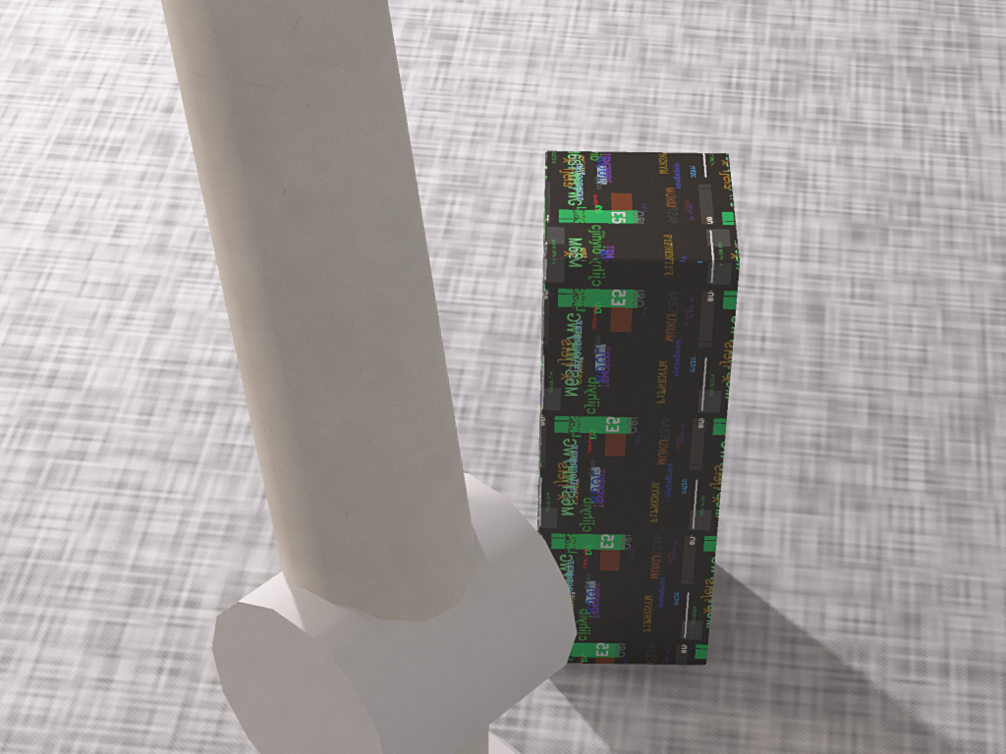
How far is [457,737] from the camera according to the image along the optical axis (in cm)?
85.3

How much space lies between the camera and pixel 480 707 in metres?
0.852

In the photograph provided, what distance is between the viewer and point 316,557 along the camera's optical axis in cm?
82.1

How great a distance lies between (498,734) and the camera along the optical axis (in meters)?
1.013

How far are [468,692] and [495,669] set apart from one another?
0.014m

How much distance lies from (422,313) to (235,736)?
0.952ft

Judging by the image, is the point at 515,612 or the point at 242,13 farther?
the point at 515,612

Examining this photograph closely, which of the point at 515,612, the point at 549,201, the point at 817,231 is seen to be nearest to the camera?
the point at 515,612

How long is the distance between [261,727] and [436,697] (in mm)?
76

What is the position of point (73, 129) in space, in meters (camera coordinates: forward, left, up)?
(1.362, 0.237, 0.137)

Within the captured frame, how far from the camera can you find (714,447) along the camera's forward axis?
3.175 feet

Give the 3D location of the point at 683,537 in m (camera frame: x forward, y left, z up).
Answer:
(0.998, -0.073, -0.065)

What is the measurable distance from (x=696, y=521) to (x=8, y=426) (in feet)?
1.168

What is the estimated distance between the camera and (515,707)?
1.025 metres

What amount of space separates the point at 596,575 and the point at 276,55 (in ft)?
1.168

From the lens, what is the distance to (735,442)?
1159 millimetres

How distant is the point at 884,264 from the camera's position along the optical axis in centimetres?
126.9

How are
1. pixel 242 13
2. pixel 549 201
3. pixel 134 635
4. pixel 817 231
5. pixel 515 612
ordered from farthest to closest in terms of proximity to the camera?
pixel 817 231 → pixel 134 635 → pixel 549 201 → pixel 515 612 → pixel 242 13

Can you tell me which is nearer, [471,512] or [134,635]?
[471,512]

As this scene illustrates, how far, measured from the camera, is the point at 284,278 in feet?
2.498

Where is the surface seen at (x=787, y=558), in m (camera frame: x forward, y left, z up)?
(1.097, -0.126, -0.080)

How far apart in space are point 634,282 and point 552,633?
0.453 feet

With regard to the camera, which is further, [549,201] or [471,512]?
[549,201]
